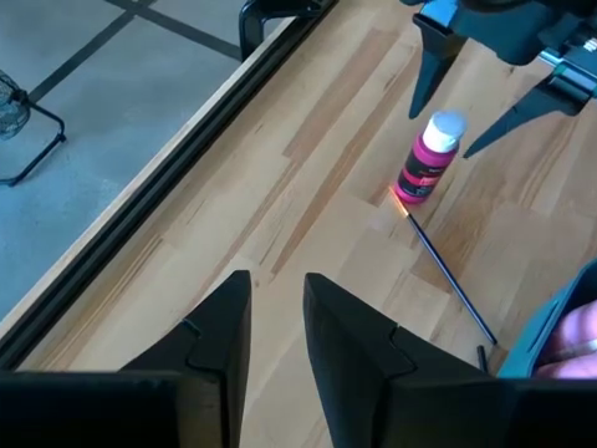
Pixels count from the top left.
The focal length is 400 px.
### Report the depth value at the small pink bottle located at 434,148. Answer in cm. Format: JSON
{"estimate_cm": 31.6}

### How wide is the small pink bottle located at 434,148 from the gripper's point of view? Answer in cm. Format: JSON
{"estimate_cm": 3.2}

